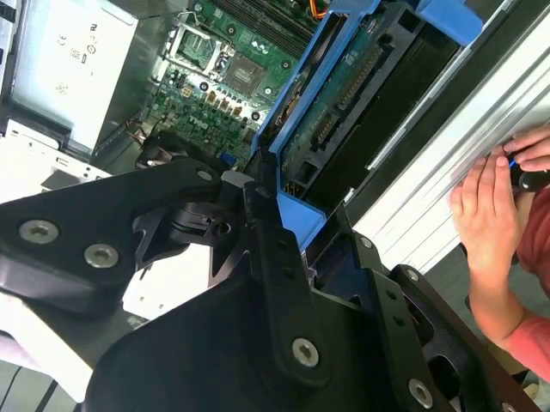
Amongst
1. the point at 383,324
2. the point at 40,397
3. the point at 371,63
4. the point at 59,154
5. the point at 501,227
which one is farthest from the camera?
the point at 40,397

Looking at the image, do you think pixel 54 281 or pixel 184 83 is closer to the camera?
pixel 54 281

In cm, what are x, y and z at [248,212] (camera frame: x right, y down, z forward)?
(-0.8, 0.3, 10.5)

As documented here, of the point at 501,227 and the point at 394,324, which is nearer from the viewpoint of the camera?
the point at 394,324

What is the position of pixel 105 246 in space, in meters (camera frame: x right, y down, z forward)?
(-0.036, 0.009, 0.072)

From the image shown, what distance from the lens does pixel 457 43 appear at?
0.106m

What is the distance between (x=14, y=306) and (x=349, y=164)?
0.108 metres

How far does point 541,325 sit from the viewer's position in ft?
2.067

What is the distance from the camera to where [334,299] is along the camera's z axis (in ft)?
0.308

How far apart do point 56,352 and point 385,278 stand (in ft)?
0.281

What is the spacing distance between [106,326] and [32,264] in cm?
1.8

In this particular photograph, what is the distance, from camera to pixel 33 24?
26.8 centimetres

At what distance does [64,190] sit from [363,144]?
96mm

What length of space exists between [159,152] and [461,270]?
1.745 m

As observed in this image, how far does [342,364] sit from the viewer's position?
0.075 m

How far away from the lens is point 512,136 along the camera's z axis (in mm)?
484

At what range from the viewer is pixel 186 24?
0.376 meters

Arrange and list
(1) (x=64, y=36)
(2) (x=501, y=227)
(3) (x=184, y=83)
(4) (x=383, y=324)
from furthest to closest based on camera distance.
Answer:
1. (2) (x=501, y=227)
2. (3) (x=184, y=83)
3. (1) (x=64, y=36)
4. (4) (x=383, y=324)

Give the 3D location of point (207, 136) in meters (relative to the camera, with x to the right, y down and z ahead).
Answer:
(-0.090, -0.092, 0.463)

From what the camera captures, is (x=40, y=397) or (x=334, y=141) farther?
(x=40, y=397)

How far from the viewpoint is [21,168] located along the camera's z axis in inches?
20.10

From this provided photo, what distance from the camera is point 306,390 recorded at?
0.201 feet
